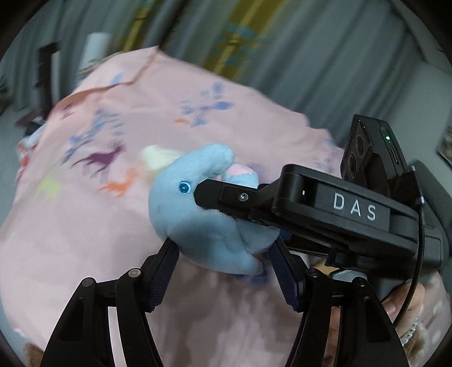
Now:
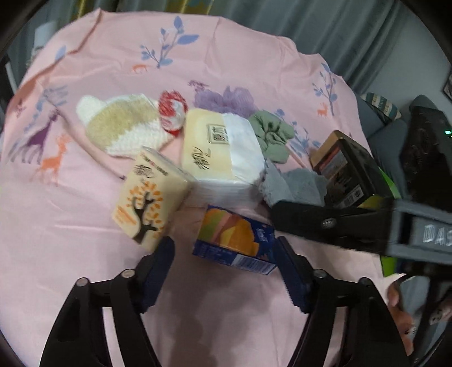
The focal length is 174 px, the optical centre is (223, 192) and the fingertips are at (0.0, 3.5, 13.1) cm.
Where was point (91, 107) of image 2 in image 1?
[159, 157]
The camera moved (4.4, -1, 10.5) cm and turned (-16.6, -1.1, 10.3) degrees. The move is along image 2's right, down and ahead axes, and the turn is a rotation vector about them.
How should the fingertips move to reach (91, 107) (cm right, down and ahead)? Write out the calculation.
Same point in image 1: (159, 157)
Lens distortion: too large to triangulate
Estimated depth ≈ 15.4 cm
Right of the camera ≈ -17.0 cm
Down from the camera ≈ -11.0 cm
From the fingertips = (right, down, depth) - fingertips = (-17.0, -11.0, 15.4) - (0.0, 3.5, 13.1) = (-17.0, -14.5, 2.3) cm
Is that point where the fingertips would close? no
